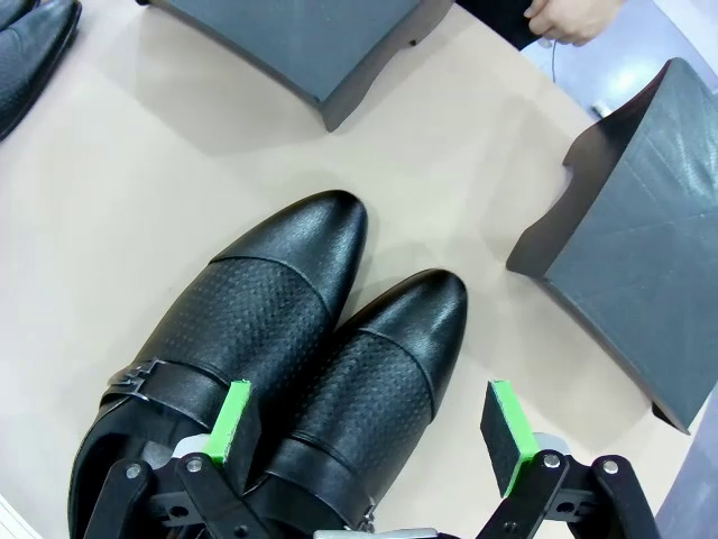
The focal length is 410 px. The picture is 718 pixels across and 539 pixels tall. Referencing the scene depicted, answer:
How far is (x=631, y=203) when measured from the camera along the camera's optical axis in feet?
0.747

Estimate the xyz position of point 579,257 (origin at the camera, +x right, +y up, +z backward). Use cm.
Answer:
(13.8, 1.2, -22.9)

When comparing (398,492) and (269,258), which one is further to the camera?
(398,492)

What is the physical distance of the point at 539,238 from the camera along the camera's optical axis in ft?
0.882

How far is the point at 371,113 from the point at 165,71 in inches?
6.70

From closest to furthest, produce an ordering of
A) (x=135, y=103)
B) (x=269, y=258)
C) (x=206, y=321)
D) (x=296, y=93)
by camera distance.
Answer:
(x=206, y=321), (x=269, y=258), (x=296, y=93), (x=135, y=103)

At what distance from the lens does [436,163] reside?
0.294 meters

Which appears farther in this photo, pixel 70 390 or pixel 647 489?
pixel 647 489

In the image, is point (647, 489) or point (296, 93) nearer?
point (296, 93)

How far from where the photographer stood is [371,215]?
279 mm

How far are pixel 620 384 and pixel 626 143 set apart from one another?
20.5cm

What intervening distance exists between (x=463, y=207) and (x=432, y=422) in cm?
15.7

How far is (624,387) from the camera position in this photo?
29.8cm

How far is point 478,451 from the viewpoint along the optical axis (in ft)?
0.879

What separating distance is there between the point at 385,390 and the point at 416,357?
0.028 m

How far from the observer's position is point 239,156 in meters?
0.269

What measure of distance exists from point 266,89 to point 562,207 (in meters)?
0.237

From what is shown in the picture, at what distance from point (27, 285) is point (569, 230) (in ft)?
1.250

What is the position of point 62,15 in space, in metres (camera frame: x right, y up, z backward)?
(-0.257, 0.226, -0.225)

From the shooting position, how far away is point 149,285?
9.69 inches

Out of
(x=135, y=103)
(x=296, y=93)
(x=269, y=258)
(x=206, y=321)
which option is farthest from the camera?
(x=135, y=103)

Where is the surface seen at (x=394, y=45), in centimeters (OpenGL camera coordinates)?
(2.4, 16.0, -24.9)

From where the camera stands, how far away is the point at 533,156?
0.312 meters
